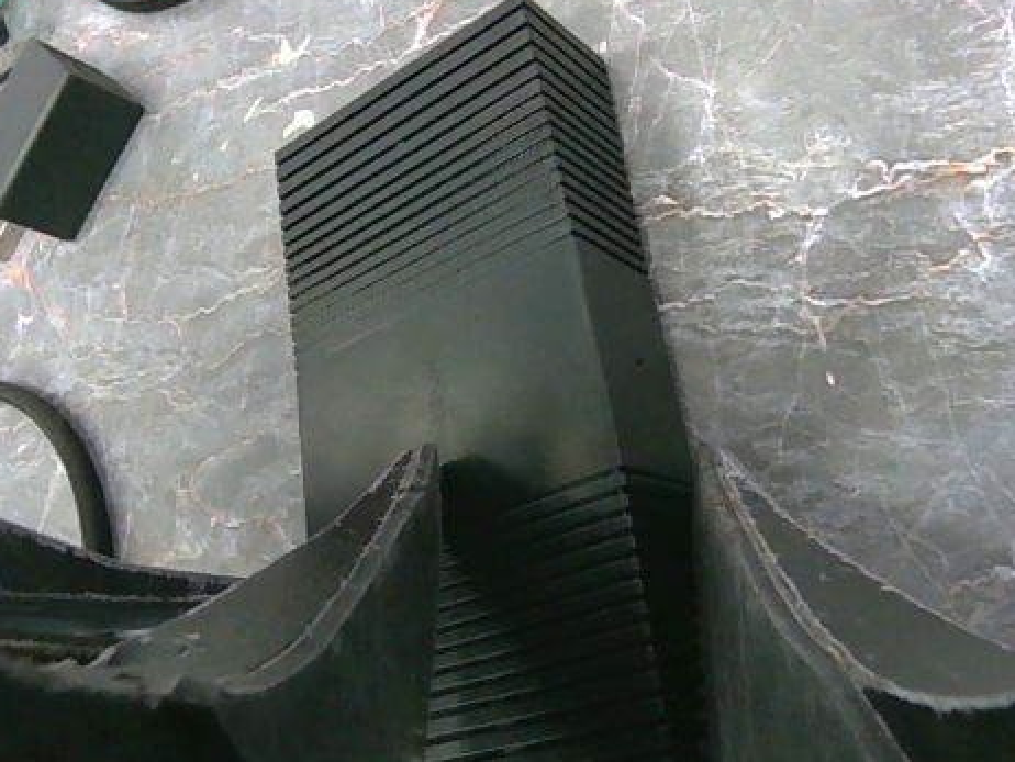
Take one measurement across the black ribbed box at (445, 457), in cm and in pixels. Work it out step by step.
True size ~ 6.8 cm
Opposite edges: (306, 487), (680, 407)
Size in pixels = sqrt((680 - 306)**2 + (487 - 407)**2) = 382 px
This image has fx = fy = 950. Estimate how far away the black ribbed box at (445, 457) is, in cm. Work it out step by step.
Distance from the camera = focal length * true size / size in pixels = 950 * 6.8 / 382 = 16.9 cm
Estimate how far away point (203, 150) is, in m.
0.264
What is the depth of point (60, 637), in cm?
16.1
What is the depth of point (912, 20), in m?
0.155
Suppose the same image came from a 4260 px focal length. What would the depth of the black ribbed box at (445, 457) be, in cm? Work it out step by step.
Distance from the camera = focal length * true size / size in pixels = 4260 * 6.8 / 382 = 75.8 cm
